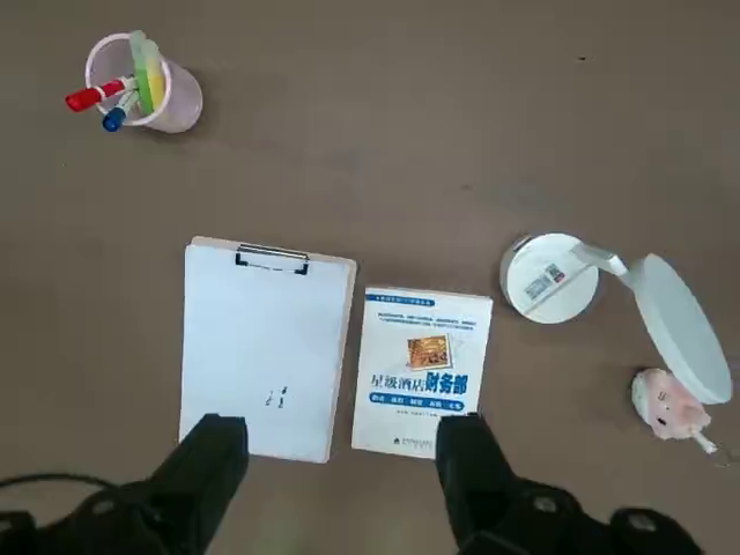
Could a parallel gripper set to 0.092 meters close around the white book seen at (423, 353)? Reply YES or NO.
NO
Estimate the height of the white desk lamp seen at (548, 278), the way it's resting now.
about 0.314 meters
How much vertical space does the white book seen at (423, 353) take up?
about 0.018 meters
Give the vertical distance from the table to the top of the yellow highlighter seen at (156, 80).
about 0.105 meters
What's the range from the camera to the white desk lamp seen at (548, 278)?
about 0.566 meters
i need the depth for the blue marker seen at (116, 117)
about 0.453 meters
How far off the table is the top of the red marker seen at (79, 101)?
about 0.127 meters
